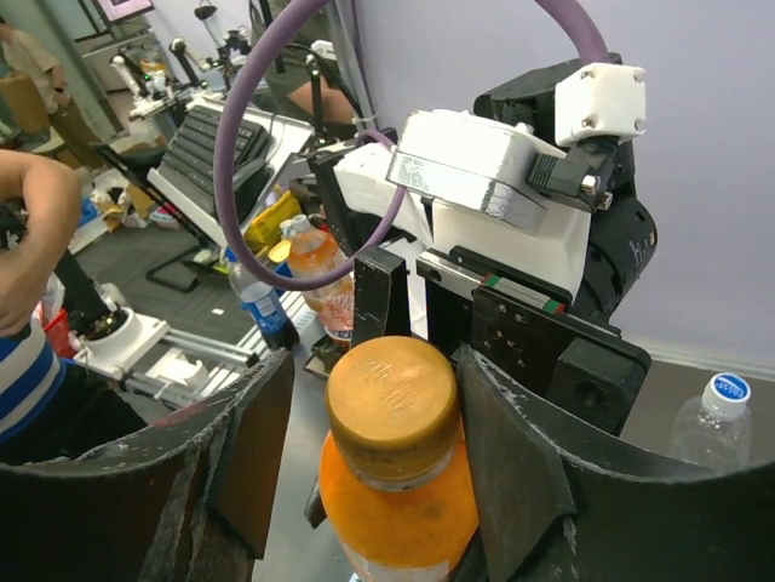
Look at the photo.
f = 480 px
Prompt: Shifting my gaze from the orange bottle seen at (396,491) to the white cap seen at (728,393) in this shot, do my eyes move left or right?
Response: Right.

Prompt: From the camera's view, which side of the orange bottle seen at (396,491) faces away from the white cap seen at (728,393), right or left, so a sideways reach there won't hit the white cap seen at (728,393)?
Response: Left.

